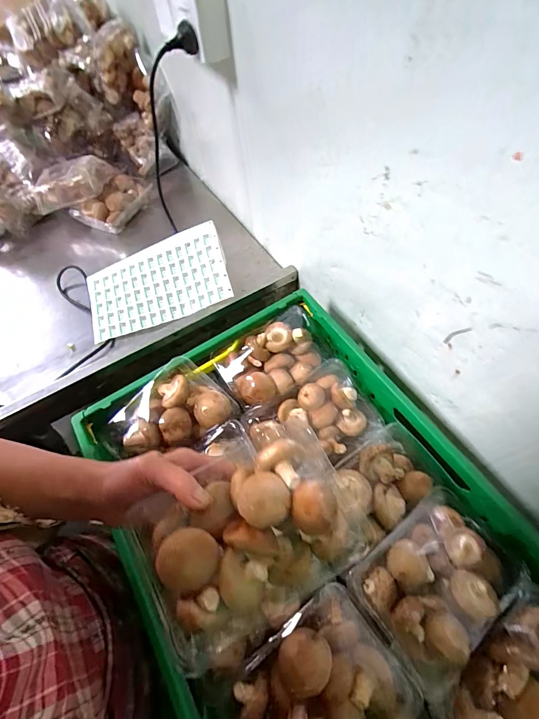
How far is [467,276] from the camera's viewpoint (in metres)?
0.32

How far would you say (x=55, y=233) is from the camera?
77.4 cm

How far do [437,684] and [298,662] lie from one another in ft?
0.43

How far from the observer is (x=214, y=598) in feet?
0.80

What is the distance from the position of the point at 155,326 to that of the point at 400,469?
0.46 m

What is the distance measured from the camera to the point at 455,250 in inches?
12.42

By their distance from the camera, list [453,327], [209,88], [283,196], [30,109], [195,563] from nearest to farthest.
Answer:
[195,563] → [453,327] → [209,88] → [30,109] → [283,196]

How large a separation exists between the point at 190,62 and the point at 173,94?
20.5cm

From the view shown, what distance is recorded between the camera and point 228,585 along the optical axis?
0.805ft

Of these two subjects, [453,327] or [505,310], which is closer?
[505,310]

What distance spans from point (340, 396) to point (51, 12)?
0.85m

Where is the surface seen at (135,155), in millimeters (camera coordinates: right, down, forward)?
(-323, -489, 793)

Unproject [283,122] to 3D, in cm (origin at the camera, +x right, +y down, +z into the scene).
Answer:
(3.1, -52.3, 72.9)

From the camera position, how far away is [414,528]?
0.38 metres

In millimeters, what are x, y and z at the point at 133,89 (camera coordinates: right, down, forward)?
(-299, -596, 728)

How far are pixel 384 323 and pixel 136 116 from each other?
29.15 inches

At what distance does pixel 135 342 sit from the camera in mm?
579

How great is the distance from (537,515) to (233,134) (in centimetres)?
89.7

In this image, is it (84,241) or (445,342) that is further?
(84,241)

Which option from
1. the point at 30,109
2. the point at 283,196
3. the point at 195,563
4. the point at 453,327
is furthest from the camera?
the point at 283,196

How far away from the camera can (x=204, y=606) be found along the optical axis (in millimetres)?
241

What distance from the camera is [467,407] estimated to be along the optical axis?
1.333 ft

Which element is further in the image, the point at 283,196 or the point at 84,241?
the point at 283,196
